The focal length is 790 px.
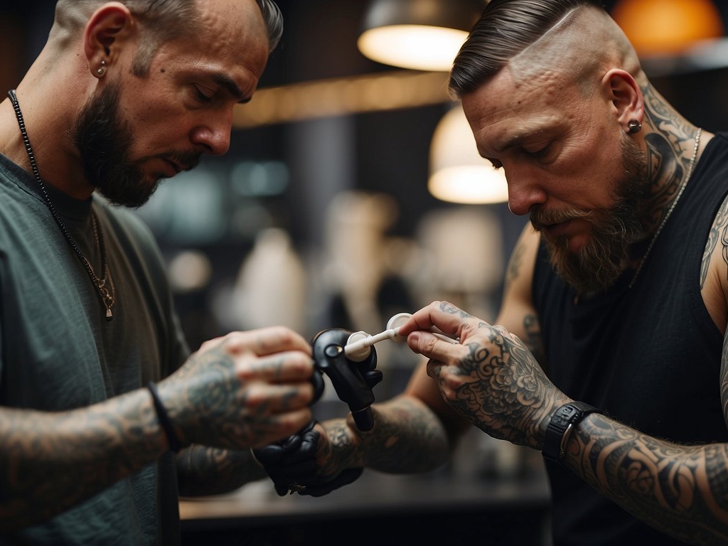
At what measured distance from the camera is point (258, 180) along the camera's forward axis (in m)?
6.84

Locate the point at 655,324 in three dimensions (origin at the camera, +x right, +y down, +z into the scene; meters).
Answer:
(0.59, 0.10, 1.57)

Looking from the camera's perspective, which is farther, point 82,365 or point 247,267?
point 247,267

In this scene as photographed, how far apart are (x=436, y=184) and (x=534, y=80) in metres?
2.04

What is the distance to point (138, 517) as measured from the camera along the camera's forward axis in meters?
1.56

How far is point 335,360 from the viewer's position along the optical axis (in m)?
1.44

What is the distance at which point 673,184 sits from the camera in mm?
1643

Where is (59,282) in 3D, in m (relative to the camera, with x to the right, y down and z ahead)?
(-0.56, 0.02, 1.47)

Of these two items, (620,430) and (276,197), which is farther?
(276,197)

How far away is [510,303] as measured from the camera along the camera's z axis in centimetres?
202

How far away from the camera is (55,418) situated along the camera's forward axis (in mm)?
1207

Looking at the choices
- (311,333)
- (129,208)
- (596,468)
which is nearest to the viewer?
(596,468)

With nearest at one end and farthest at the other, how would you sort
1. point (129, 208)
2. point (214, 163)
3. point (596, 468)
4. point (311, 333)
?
point (596, 468)
point (129, 208)
point (311, 333)
point (214, 163)

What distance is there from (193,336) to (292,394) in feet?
15.7

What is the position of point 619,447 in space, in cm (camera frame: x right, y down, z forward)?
(45, 31, 139)

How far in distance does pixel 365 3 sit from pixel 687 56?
2.64 metres

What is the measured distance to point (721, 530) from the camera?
1308 millimetres

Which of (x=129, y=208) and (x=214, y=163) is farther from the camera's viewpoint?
(x=214, y=163)

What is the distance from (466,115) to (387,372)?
3606mm

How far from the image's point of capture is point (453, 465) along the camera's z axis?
3.66 metres

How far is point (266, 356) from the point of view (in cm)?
127

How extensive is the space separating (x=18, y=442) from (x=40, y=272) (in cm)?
35

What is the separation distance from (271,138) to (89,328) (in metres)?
5.66
